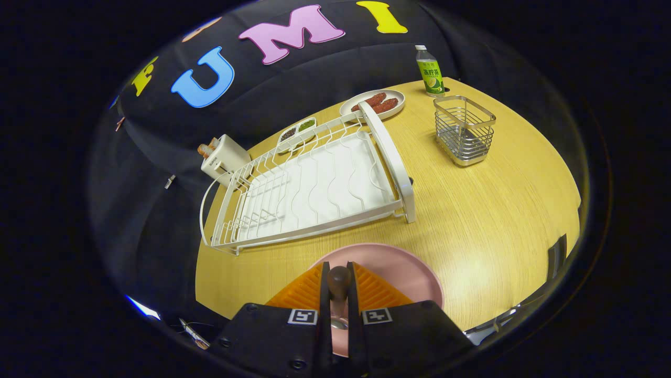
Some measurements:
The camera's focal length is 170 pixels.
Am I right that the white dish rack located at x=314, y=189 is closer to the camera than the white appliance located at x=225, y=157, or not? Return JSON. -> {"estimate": true}
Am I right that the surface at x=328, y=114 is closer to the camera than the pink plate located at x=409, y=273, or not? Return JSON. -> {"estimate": false}
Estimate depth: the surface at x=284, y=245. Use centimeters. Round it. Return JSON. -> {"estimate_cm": 31}
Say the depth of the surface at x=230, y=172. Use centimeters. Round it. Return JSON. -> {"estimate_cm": 45}
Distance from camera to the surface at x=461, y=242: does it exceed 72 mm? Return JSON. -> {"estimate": true}
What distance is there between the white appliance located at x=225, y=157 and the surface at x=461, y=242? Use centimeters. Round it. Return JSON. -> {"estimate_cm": 59}
